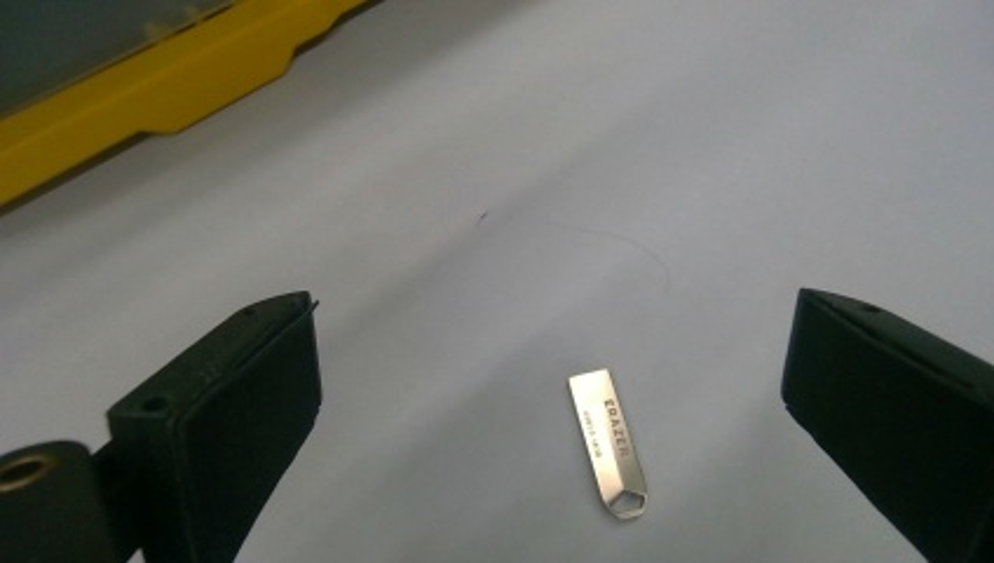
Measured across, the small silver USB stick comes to thirteen millimetres.
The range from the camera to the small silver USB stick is one hundred thirty-seven millimetres.
